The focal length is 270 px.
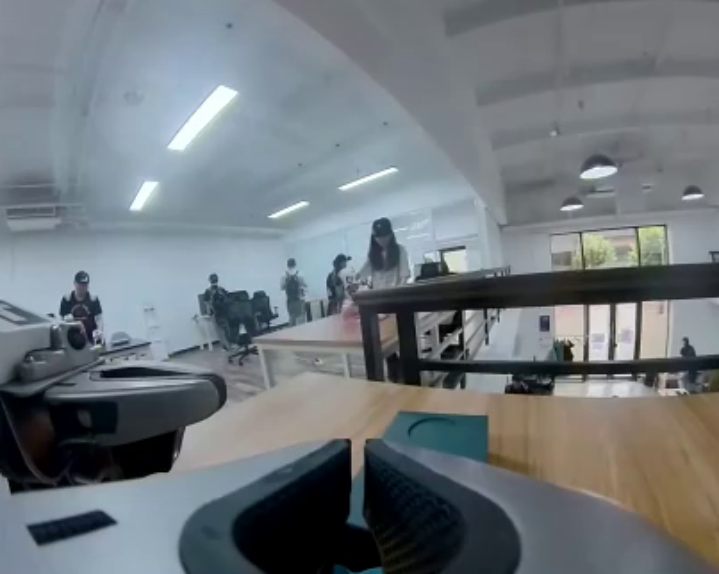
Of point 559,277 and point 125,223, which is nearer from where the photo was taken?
point 559,277

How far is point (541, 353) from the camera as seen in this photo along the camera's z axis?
262.90 inches

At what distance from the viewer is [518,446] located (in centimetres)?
36.1

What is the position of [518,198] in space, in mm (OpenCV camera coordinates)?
(4332, -2493, 6654)

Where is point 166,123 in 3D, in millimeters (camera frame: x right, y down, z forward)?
(-2875, -2506, 3266)

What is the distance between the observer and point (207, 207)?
6.441 m

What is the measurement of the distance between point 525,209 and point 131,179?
367.66 inches

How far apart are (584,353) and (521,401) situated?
846.8 cm

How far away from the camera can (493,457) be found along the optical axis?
352mm

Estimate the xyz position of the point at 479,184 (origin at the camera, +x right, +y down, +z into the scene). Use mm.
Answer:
(1801, -1583, 3800)

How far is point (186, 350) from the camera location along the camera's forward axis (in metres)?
5.786

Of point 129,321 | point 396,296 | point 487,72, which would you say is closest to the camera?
point 396,296

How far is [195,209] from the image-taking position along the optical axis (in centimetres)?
624.5

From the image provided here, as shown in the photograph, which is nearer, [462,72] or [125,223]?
[462,72]

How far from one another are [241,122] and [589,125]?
6.142 m

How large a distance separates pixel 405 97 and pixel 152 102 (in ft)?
11.342

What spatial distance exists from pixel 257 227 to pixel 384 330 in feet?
22.748

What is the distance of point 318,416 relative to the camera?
587 mm

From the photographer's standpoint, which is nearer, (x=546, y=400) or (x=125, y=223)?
(x=546, y=400)

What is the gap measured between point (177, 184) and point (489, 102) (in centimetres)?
622.1

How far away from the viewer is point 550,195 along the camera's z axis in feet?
20.199

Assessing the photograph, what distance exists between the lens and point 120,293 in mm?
4676

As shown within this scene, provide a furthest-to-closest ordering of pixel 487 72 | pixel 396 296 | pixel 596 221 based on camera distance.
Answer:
pixel 596 221
pixel 487 72
pixel 396 296
